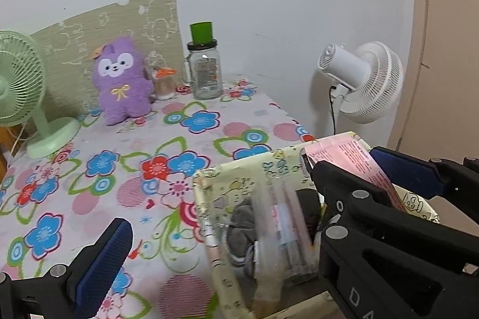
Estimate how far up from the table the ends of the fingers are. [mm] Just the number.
142
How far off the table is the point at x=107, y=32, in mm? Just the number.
206
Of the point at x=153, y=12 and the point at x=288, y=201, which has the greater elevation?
point at x=153, y=12
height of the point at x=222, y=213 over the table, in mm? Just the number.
40
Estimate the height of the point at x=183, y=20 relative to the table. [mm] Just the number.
189
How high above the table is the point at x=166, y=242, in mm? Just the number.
0
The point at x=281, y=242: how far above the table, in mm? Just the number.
75
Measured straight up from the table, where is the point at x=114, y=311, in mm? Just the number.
0
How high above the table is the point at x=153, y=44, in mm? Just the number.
137
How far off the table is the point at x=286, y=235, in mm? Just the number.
78
